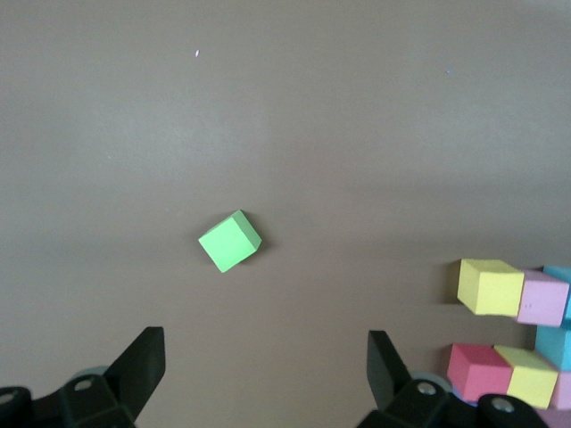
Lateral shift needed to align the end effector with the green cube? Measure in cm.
About 7.4 cm to the left.
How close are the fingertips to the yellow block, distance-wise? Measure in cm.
42.2 cm from the fingertips.
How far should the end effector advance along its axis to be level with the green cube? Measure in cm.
Approx. 32.2 cm.
